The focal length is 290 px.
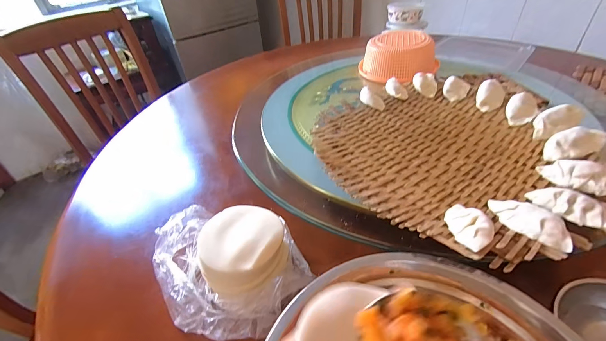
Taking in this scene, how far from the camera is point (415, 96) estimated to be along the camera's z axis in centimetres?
54.3

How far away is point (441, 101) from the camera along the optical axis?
1.714ft

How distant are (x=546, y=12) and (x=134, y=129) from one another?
1.39 meters

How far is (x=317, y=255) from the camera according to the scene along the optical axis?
0.36 metres

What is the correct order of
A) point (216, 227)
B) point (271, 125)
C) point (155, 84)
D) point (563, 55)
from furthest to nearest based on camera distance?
point (155, 84)
point (563, 55)
point (271, 125)
point (216, 227)

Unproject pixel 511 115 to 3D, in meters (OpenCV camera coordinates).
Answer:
(0.327, -0.087, 0.455)

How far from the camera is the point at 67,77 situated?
102.7cm

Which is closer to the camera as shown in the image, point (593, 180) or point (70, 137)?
point (593, 180)

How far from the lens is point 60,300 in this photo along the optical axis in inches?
12.99

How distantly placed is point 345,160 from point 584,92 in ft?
1.91

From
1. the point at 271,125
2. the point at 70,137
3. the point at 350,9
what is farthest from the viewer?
the point at 350,9

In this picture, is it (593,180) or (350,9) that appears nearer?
(593,180)

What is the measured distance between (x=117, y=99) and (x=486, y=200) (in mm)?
1353

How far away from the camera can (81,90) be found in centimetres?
108.3

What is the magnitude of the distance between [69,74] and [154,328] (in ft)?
3.67

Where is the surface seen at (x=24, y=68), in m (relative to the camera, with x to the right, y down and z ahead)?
(-0.862, -0.315, 0.900)

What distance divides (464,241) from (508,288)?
5.1cm

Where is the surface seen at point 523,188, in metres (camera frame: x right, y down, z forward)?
(0.265, 0.021, 0.349)

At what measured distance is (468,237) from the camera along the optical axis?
262 mm

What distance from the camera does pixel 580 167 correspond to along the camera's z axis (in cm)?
34.2

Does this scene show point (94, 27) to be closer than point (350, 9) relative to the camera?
Yes

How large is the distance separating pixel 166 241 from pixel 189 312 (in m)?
0.10

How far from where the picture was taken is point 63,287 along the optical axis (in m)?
0.34
